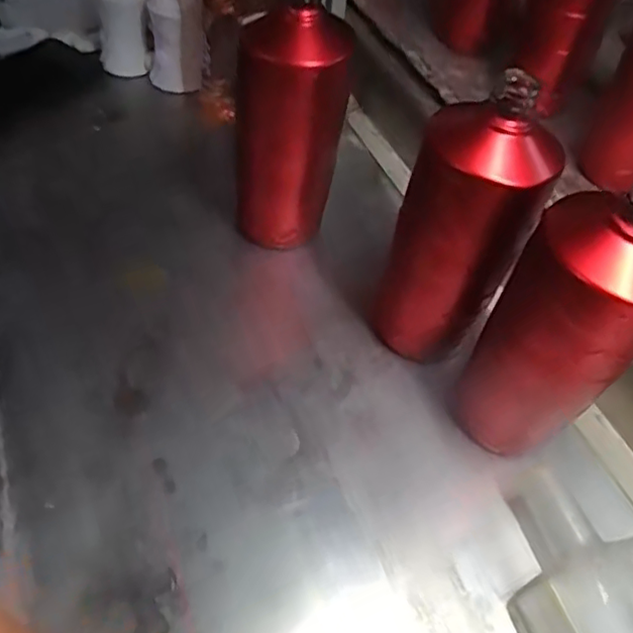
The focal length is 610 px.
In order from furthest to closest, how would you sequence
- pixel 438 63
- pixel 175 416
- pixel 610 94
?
pixel 438 63 → pixel 610 94 → pixel 175 416

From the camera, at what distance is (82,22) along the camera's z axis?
71.7 centimetres

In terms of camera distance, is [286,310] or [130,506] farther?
[286,310]

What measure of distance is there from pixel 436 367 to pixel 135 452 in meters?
0.23

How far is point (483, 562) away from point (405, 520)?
0.174ft

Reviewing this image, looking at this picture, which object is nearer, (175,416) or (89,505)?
(89,505)

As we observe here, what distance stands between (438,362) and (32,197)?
453mm

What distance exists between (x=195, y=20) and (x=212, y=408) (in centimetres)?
42.2

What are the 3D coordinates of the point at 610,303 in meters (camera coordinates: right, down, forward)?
(0.149, -0.007, 0.312)

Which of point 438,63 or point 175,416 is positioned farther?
point 438,63

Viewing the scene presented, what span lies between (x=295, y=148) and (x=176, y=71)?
318 mm

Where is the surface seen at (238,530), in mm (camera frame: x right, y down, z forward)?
(-48, 132, 380)

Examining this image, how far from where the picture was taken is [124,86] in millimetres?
677

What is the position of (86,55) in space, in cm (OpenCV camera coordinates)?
(-26.5, -30.1, 69.0)

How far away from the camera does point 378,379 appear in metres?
0.46

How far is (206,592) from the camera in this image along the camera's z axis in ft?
1.18

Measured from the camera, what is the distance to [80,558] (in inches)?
13.93

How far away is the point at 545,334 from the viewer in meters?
0.36

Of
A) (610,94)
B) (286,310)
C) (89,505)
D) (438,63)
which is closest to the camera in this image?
(89,505)

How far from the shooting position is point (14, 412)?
412 millimetres

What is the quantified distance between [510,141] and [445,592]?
0.889 feet

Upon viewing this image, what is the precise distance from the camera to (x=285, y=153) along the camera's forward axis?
0.47 metres

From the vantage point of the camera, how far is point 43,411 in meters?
0.41
